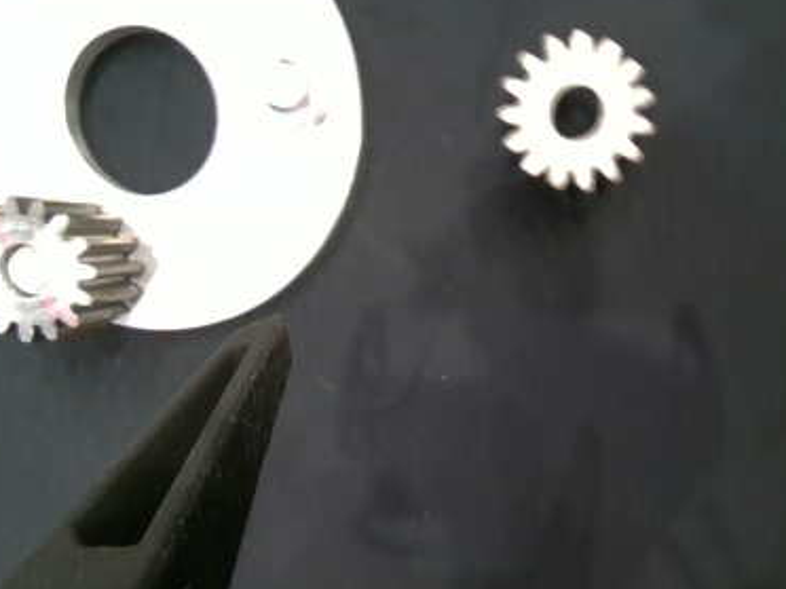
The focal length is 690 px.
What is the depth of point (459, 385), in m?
0.234
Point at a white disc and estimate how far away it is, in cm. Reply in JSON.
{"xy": [233, 231], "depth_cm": 22.0}
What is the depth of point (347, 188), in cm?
21.6
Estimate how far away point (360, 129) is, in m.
0.216
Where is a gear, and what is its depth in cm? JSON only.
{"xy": [586, 68], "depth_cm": 18.7}
